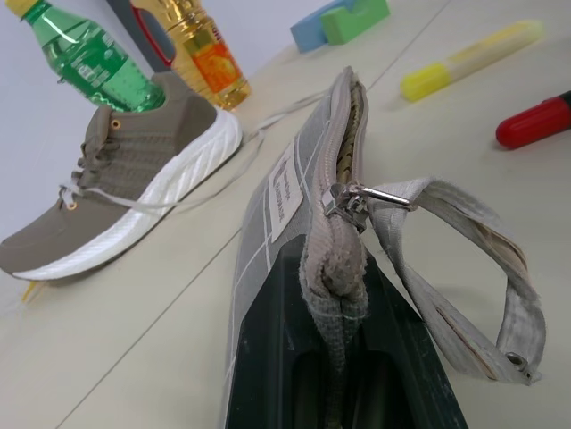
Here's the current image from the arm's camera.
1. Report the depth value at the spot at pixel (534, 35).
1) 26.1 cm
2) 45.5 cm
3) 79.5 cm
1) 26.1 cm
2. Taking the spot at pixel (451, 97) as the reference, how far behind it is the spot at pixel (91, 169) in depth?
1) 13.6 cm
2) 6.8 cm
2) 6.8 cm
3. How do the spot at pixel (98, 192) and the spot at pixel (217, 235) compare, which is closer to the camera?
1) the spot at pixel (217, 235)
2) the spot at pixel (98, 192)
1) the spot at pixel (217, 235)
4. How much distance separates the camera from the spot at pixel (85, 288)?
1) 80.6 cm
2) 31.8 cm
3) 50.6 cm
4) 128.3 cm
2) 31.8 cm
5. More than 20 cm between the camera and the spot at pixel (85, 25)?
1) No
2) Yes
2) Yes
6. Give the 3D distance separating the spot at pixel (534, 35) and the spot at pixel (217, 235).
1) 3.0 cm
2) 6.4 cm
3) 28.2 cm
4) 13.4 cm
3) 28.2 cm
